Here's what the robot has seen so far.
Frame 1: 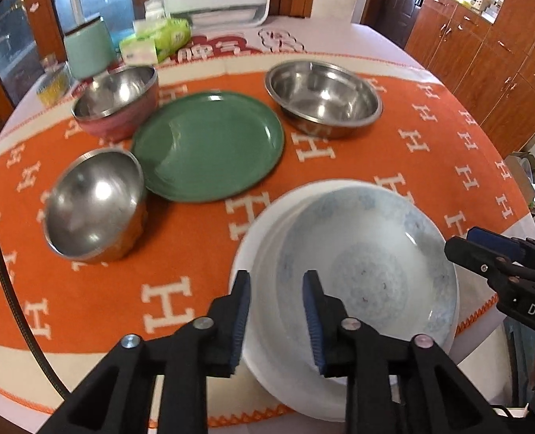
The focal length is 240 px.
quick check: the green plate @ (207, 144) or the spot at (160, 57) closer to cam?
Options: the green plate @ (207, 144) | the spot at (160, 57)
the green plate @ (207, 144)
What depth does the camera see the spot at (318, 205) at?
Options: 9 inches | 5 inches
9 inches
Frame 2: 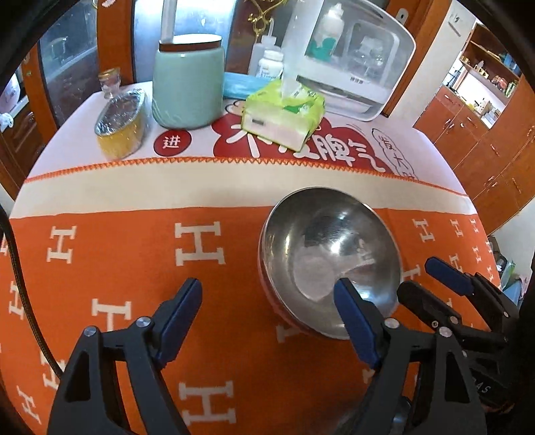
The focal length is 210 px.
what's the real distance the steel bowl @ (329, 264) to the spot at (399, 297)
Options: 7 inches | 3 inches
3 inches
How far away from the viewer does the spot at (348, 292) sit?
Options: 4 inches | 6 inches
4 inches
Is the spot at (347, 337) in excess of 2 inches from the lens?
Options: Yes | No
Yes
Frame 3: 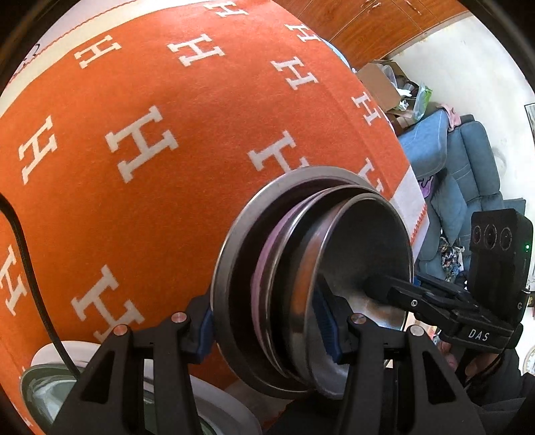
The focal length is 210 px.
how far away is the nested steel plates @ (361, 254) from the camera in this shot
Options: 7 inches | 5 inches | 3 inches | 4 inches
5 inches
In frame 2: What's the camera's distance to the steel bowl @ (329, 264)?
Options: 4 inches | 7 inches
7 inches
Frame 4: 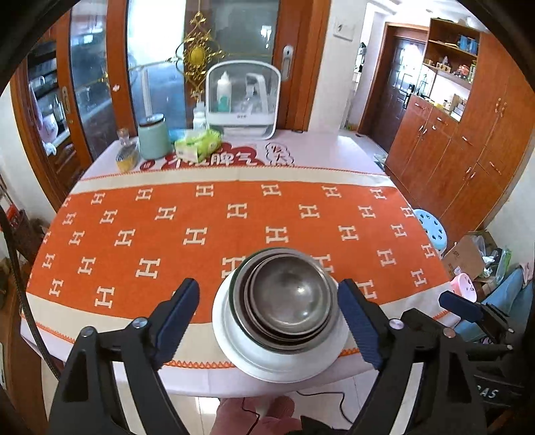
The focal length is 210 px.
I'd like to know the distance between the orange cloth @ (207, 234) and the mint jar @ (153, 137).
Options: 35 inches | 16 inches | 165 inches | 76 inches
16 inches
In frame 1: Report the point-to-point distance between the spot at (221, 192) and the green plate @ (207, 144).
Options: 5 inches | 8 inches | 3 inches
3 inches
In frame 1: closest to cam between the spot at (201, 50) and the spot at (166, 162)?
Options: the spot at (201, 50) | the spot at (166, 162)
the spot at (166, 162)
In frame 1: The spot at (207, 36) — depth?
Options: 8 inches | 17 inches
17 inches
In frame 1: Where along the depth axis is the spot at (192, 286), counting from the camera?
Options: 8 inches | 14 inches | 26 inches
8 inches
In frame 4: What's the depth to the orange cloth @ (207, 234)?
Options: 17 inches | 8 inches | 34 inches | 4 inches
17 inches
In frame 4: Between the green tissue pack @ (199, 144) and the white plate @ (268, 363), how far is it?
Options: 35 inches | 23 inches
23 inches
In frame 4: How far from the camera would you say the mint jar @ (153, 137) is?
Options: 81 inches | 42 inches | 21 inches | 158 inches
21 inches
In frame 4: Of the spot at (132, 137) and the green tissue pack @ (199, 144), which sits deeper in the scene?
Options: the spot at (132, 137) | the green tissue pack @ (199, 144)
the spot at (132, 137)
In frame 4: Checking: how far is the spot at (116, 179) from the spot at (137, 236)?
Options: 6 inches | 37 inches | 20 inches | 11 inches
11 inches
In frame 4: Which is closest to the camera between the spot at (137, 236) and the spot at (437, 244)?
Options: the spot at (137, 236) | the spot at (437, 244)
the spot at (137, 236)
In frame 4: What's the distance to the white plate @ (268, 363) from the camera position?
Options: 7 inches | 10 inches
10 inches
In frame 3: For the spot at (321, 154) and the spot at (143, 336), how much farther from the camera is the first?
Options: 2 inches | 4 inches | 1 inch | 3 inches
4 inches
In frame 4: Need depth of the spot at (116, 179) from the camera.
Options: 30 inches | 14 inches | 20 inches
20 inches
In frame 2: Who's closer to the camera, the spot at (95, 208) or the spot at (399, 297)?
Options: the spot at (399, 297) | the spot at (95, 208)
the spot at (399, 297)
